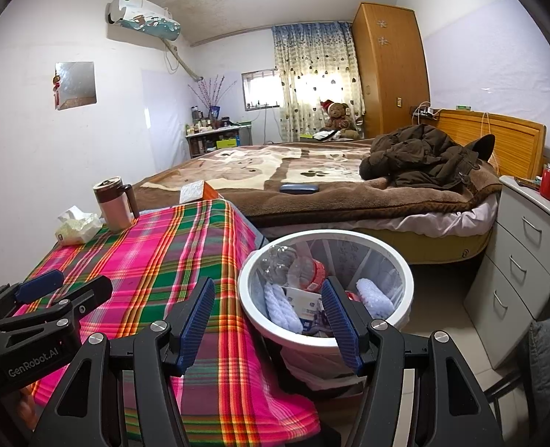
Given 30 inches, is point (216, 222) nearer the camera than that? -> yes
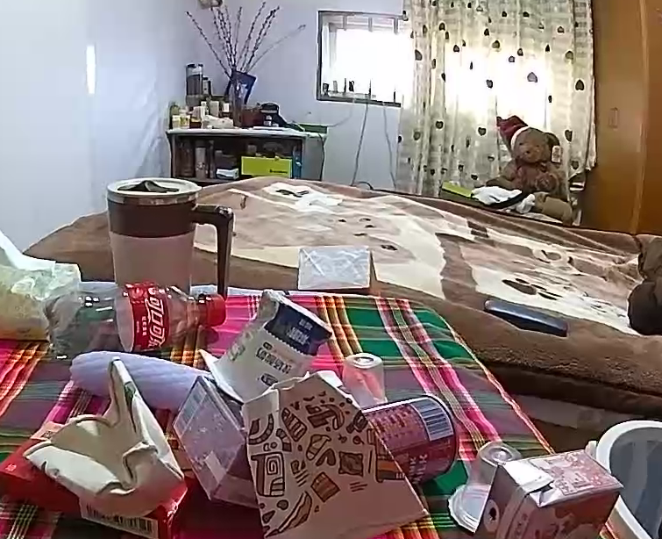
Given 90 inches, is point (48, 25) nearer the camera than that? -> yes
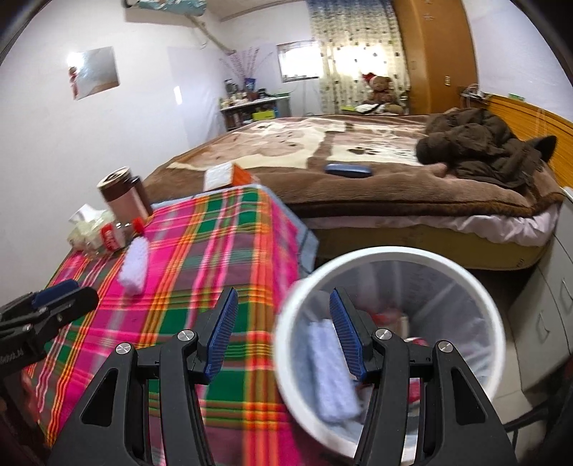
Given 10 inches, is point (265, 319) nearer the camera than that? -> yes
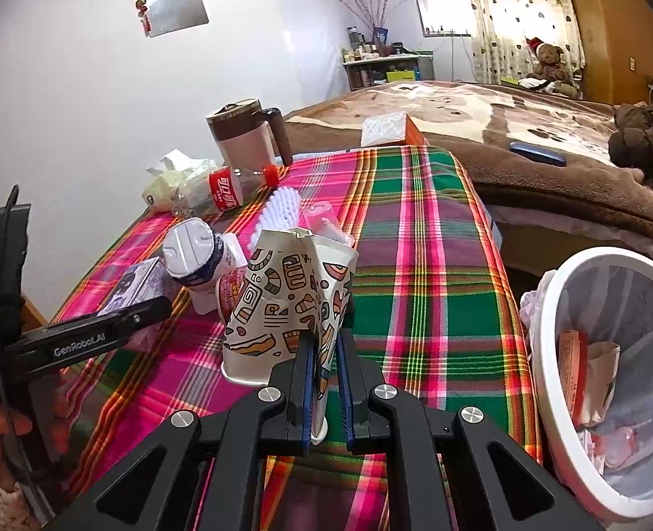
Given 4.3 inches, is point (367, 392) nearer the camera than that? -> yes
